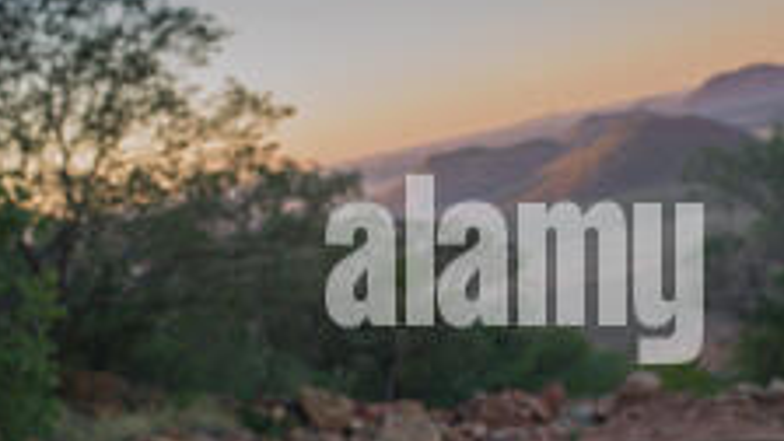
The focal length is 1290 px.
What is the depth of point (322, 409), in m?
5.590
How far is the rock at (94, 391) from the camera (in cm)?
529.7
